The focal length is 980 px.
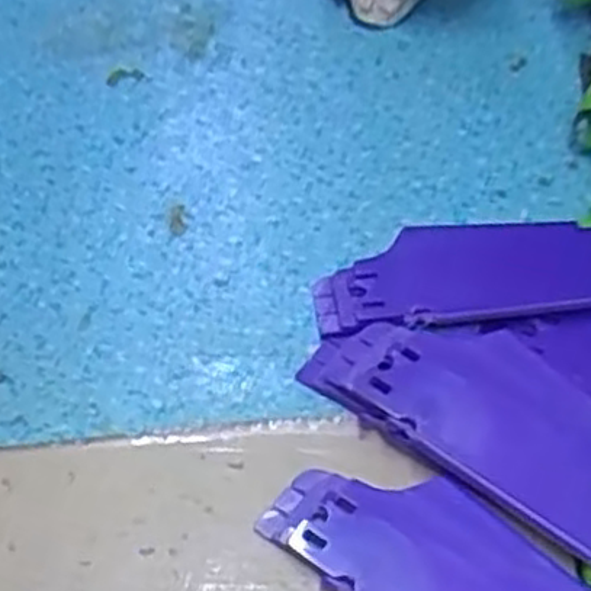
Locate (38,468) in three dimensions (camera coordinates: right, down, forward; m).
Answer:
(-0.062, 0.041, 0.230)

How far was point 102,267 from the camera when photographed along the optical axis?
0.891 ft

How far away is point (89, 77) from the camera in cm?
32.1

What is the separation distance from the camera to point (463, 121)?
31.8cm

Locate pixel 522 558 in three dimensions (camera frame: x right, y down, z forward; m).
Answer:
(0.051, 0.059, 0.217)

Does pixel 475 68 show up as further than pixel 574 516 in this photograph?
Yes

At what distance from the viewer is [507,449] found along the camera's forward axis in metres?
0.230

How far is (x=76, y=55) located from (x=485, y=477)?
0.630 feet

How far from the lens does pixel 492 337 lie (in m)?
0.251

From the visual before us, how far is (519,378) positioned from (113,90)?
0.517 ft

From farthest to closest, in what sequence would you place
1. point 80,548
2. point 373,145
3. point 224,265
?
point 373,145, point 224,265, point 80,548

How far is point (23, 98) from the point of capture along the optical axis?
1.030 ft

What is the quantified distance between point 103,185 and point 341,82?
0.279 ft

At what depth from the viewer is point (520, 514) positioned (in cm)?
22.0

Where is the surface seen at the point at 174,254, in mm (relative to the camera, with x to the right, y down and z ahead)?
(-34, -11, 277)

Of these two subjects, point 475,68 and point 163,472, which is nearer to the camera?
point 163,472

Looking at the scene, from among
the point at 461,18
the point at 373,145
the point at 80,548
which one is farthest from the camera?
the point at 461,18

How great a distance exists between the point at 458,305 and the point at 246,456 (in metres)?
0.071

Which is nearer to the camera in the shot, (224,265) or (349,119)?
(224,265)

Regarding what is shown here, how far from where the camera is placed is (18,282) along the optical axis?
10.51 inches

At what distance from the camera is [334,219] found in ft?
0.949

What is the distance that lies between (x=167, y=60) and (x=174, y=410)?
0.439 feet

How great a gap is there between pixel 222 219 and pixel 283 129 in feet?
0.137
